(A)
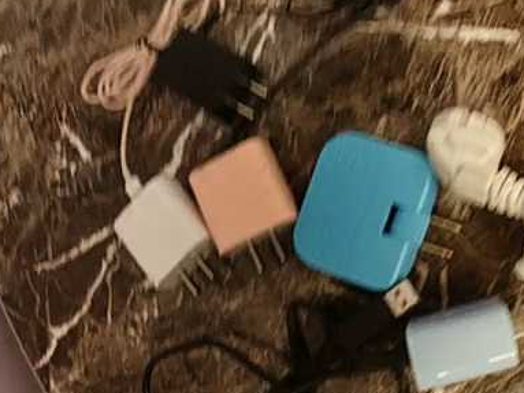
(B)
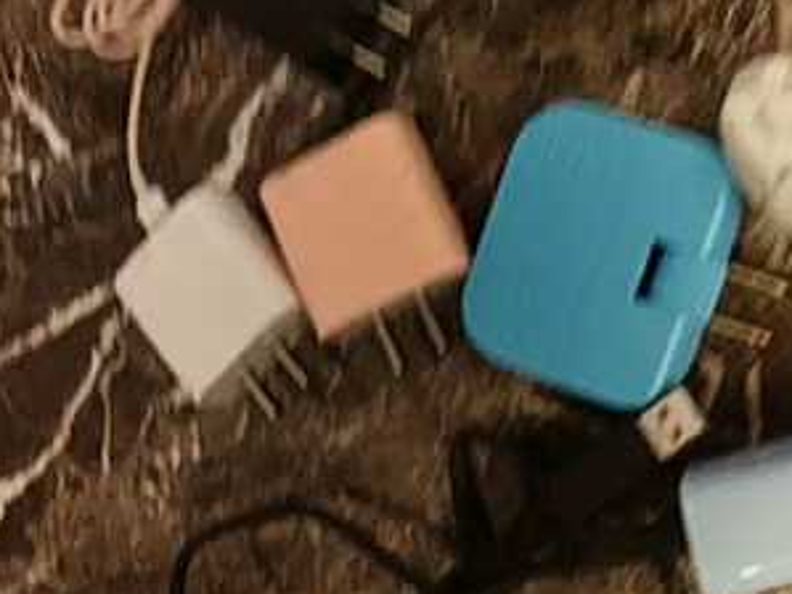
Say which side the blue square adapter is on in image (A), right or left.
right
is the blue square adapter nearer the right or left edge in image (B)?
right
